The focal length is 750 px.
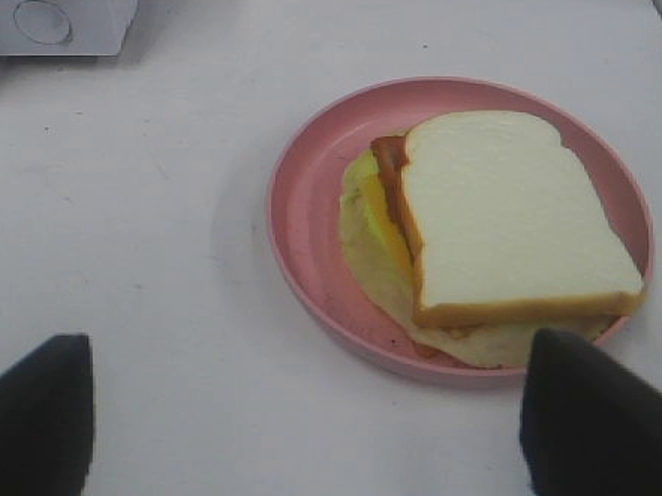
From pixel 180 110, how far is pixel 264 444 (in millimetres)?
241

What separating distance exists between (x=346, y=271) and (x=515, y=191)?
100 millimetres

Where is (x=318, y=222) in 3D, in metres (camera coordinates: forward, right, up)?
(0.436, -0.007, 0.015)

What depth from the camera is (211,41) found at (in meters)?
0.55

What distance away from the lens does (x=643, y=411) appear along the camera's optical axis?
94 mm

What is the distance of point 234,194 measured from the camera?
459mm

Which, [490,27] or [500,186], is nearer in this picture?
[500,186]

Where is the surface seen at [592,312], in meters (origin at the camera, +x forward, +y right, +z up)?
(0.367, 0.125, -0.030)

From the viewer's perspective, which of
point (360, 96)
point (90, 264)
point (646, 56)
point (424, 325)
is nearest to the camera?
point (424, 325)

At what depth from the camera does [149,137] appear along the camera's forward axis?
1.596ft

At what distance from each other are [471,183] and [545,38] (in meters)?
0.21

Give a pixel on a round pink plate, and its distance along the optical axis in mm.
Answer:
(309,206), 442 mm

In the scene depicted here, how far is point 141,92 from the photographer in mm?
512

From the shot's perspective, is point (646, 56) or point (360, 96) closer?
point (360, 96)

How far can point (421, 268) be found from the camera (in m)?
0.37

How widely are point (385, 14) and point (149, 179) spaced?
23.2 centimetres

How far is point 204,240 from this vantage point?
1.439 feet

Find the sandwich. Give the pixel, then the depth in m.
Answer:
(503, 222), 0.383 m

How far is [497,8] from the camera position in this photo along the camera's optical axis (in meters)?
0.57
